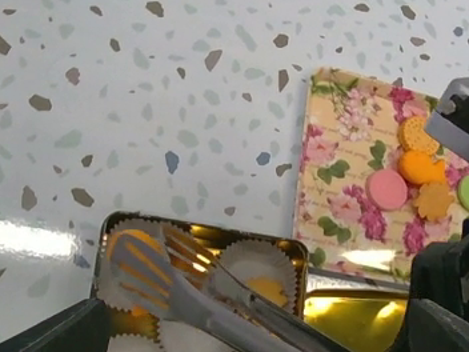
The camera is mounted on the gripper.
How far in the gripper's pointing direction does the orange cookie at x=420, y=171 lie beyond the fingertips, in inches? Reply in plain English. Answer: The approach-axis offset between the TCP and the orange cookie at x=420, y=171 is 12.5 inches.
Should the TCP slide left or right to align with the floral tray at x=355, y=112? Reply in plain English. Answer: With the gripper as reference, the floral tray at x=355, y=112 sits to the right.
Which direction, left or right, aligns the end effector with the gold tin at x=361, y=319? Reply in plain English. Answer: The lateral correction needed for the gold tin at x=361, y=319 is to the right.
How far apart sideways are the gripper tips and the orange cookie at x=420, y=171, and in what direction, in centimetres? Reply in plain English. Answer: The TCP must translate sideways to align with the orange cookie at x=420, y=171, by 15.0 centimetres to the right.
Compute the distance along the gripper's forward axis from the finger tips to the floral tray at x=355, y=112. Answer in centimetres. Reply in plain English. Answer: The approach depth from the fingertips to the floral tray at x=355, y=112 is about 37.4 centimetres.
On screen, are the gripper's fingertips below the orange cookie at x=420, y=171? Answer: Yes.
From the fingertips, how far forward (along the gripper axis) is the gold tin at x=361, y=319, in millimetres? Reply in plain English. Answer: The fingertips would draw level with the gold tin at x=361, y=319 after a forward move of 185 millimetres.
